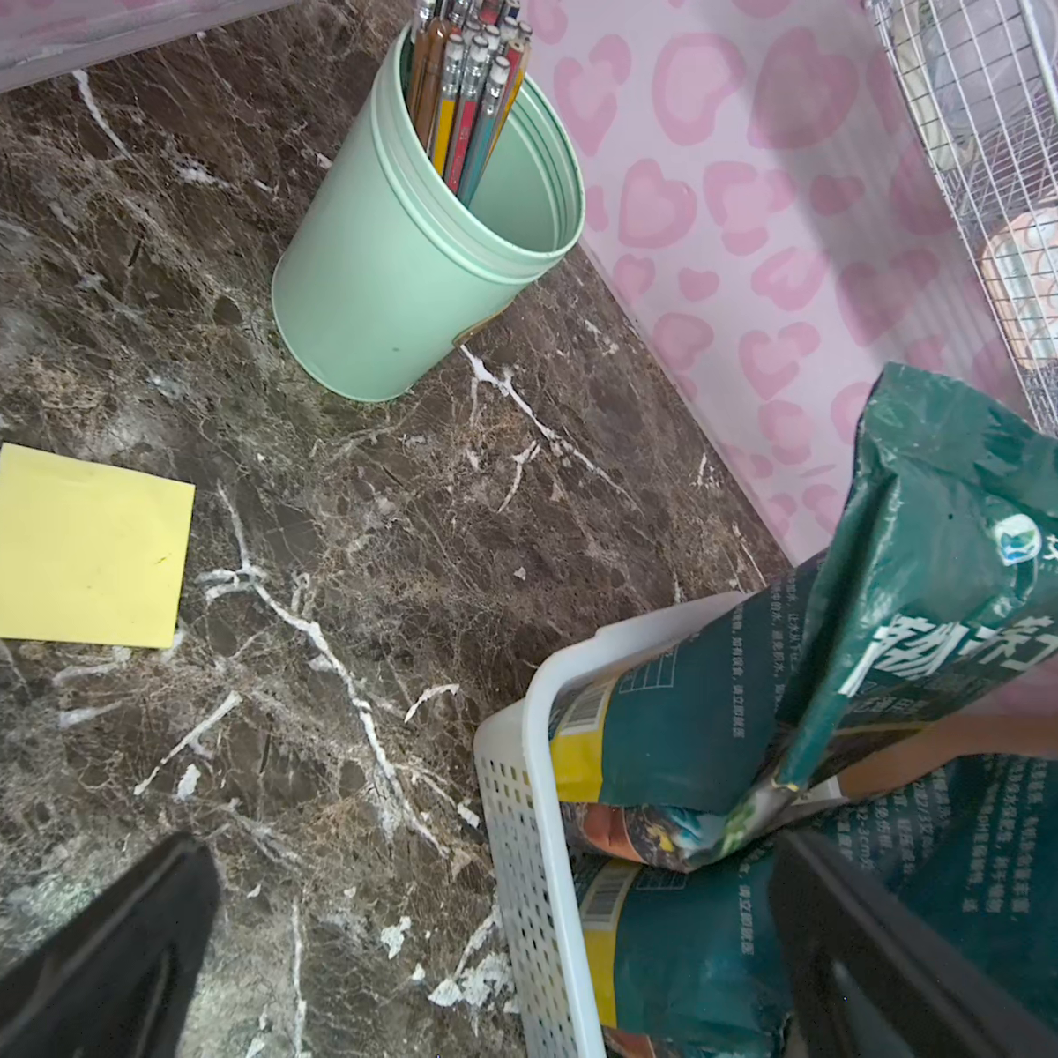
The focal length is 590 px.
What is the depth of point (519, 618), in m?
0.41
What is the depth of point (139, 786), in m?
0.26
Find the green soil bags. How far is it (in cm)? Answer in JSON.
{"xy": [947, 567], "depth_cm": 18.6}
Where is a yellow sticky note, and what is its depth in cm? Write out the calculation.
Position in the image: (78, 545)
Edge pixels: (64, 641), (102, 463)
Size in the image = √((102 - 64)² + (641 - 463)²) = 182 px
Real size ≈ 7.7 cm
Distance = focal length · real size / size in the image = 590 · 7.7 / 182 = 25.0 cm
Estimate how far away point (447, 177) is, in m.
0.27
